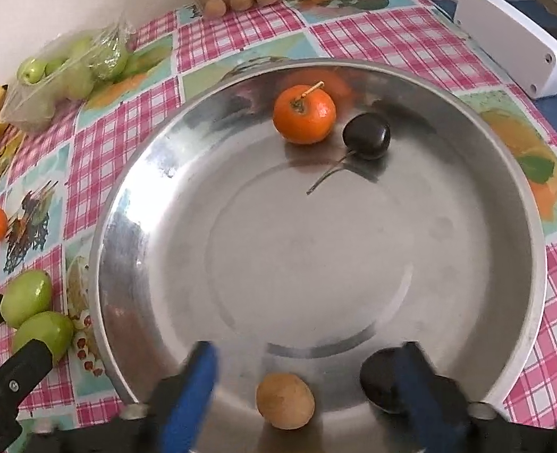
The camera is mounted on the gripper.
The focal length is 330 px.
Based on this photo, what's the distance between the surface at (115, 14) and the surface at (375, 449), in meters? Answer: 0.522 meters
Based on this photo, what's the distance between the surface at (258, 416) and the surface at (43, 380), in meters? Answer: 0.174 meters
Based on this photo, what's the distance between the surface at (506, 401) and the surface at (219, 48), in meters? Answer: 0.341 meters
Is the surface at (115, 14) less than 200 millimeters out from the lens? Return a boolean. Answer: false
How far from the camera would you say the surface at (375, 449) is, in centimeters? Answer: 10.6 centimeters
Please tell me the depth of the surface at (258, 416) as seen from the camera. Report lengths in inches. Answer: 5.4 inches
